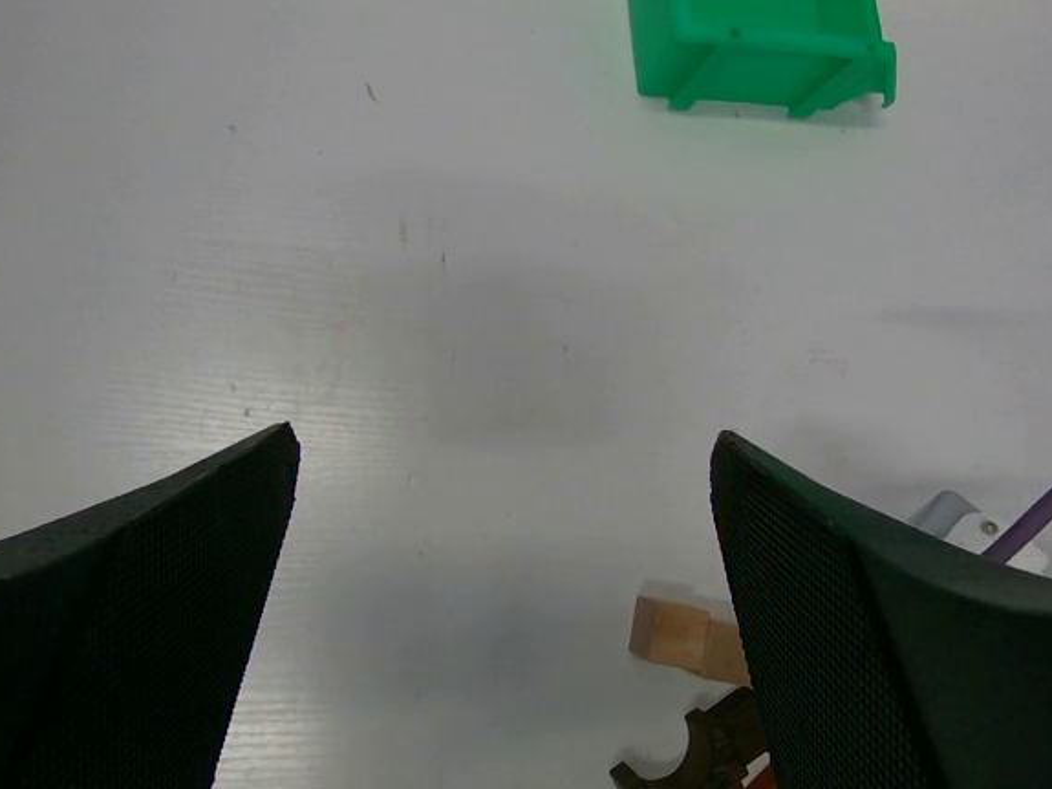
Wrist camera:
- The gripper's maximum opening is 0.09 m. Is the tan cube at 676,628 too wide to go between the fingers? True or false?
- false
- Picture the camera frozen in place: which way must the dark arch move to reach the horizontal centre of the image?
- left
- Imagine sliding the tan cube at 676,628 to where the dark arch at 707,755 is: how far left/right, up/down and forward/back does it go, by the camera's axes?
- right by 0.015 m, down by 0.063 m, back by 0.005 m
